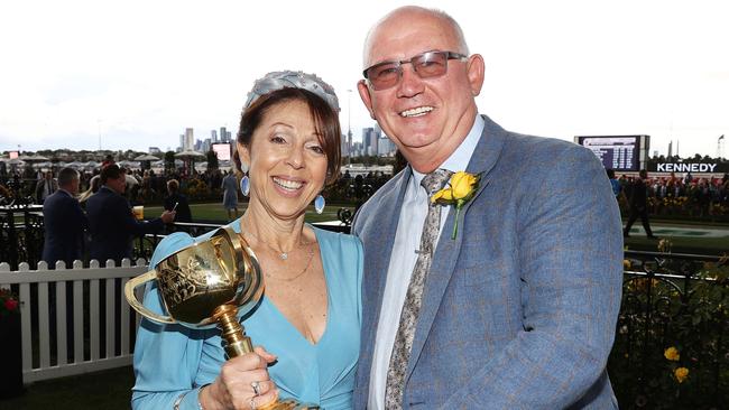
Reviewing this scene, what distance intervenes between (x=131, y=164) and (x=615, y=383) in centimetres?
6560

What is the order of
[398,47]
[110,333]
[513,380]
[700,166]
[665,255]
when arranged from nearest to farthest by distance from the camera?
[513,380] → [398,47] → [665,255] → [110,333] → [700,166]

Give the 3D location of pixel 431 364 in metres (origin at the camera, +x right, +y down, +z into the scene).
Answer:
(0.19, 0.46, 1.78)

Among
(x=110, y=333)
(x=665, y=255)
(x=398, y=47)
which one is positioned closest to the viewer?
(x=398, y=47)

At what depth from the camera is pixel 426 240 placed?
1926 millimetres

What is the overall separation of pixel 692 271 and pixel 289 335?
3.47m

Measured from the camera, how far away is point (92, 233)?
7043 millimetres

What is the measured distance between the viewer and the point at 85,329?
7.46 meters

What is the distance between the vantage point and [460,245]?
1.81 metres

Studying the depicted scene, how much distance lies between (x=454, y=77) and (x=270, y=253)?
932mm

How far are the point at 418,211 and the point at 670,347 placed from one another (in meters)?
3.12

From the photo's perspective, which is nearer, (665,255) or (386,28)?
(386,28)

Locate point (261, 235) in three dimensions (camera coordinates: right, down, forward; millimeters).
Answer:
(-390, 117, 2359)

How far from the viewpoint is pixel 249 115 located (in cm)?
221

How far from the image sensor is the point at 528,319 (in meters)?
1.63

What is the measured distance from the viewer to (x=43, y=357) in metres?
6.14

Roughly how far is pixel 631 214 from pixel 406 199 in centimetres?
1802

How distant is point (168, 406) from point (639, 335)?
394cm

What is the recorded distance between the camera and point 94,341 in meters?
6.38

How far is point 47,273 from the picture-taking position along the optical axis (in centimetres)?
613

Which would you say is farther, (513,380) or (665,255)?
(665,255)

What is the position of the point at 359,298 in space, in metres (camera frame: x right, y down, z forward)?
(-0.02, 0.35, 2.31)
